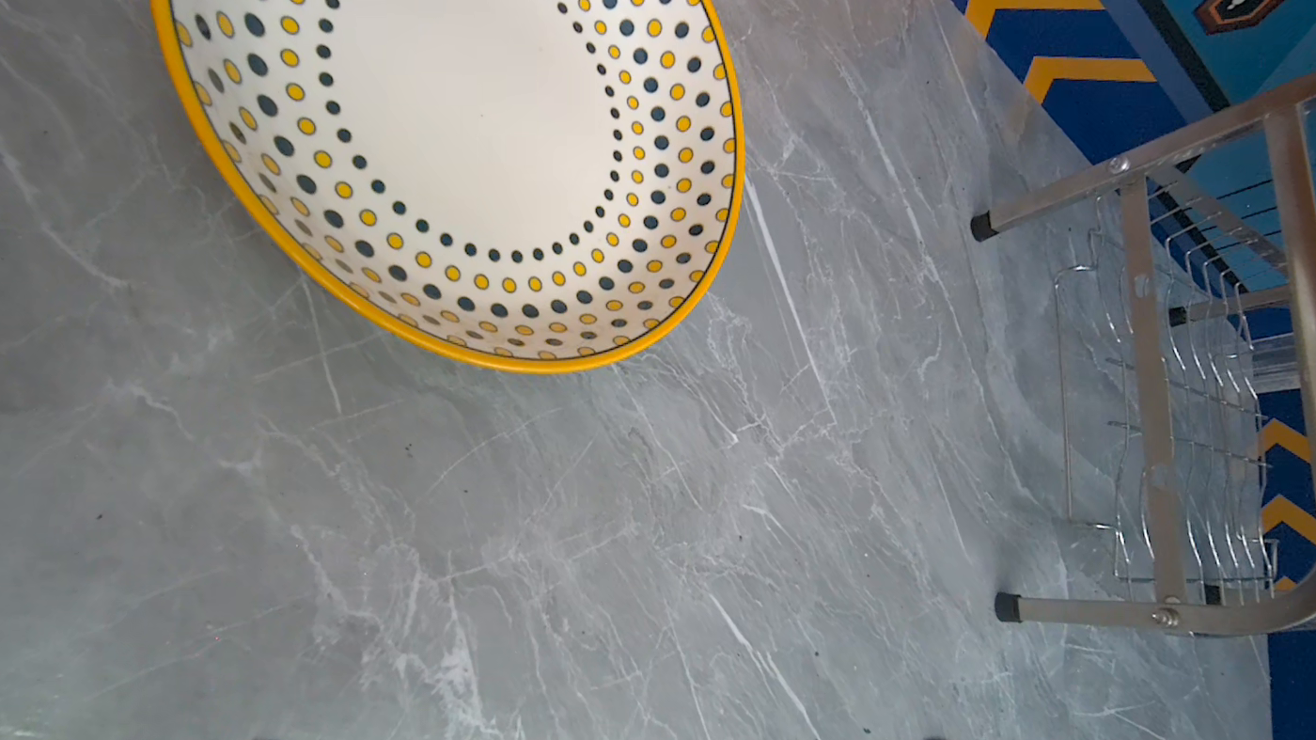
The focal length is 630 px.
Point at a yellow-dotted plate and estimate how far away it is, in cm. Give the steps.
Pixel: (448, 110)
Endpoints: (190, 118), (735, 118)
Apparent size = 735 - 190 = 545 px
True size: about 19.4 cm
Distance from the camera = focal length * true size / apparent size = 630 * 19.4 / 545 = 22.4 cm
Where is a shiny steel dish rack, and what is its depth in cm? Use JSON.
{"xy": [1312, 335], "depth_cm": 27.2}
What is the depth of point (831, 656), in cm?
30.3
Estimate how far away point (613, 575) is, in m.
0.248
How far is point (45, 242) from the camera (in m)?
0.172
